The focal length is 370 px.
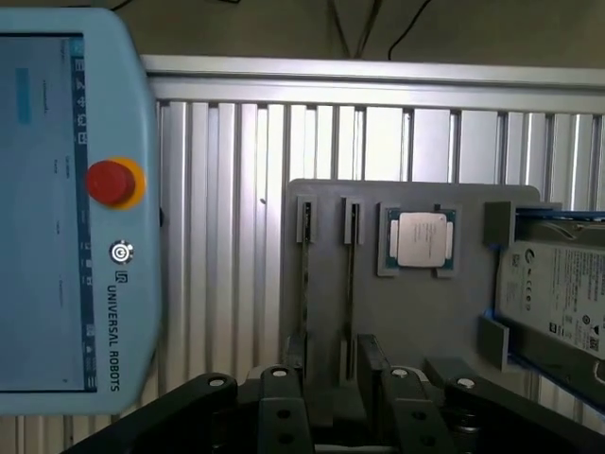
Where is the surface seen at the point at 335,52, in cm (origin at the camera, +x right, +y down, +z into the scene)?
(10.1, -54.3, 112.4)

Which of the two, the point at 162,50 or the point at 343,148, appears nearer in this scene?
the point at 343,148

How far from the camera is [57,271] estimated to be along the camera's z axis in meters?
0.273

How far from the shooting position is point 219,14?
3.701 ft

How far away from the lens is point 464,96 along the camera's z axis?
0.306 m

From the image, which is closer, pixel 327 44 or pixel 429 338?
pixel 429 338

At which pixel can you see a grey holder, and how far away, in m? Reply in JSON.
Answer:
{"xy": [416, 322], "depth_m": 0.305}

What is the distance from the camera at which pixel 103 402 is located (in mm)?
274

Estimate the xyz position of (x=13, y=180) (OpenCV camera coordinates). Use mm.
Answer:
(-211, -37, 269)

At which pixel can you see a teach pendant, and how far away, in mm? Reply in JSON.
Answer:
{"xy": [75, 218], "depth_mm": 269}

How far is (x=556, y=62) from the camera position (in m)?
1.124

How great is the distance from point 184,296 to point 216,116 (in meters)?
0.152

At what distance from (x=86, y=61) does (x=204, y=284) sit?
7.29 inches

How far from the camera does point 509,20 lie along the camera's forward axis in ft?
3.674

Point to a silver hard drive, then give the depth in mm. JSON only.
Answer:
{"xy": [559, 294], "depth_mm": 230}

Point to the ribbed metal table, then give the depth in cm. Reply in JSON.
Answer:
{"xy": [228, 188], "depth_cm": 30.7}

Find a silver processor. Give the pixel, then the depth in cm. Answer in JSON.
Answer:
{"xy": [416, 237], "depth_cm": 28.9}

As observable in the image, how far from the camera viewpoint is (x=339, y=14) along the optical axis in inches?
44.09

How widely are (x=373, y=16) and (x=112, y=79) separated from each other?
1.076 m

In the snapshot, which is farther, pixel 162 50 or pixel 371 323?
pixel 162 50

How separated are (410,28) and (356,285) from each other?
108.1 cm

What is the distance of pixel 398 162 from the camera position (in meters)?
0.307
